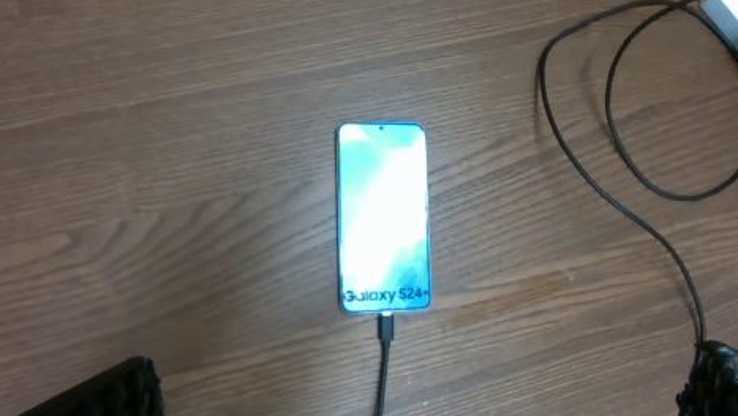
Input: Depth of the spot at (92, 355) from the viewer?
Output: Somewhere near 0.401 m.
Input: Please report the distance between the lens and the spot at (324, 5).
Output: The depth is 0.453 m.
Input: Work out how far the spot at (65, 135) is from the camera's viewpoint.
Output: It's 0.416 m away.
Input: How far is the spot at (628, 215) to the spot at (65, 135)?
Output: Around 0.486 m.
